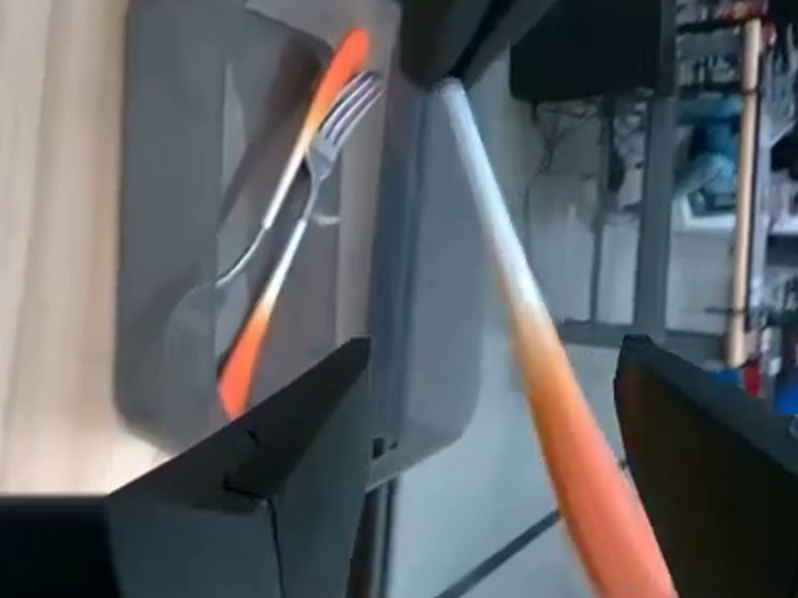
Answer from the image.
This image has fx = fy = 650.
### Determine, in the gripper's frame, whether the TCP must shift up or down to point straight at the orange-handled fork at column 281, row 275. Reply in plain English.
For pointing at the orange-handled fork at column 281, row 275, the required vertical shift in the end effector's frame is down.

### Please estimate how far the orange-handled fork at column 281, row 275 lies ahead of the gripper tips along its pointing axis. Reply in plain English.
The axial distance from the jaws to the orange-handled fork at column 281, row 275 is 17.7 centimetres.

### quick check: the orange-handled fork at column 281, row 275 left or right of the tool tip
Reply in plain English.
Relative to the end effector, the orange-handled fork at column 281, row 275 falls on the left.

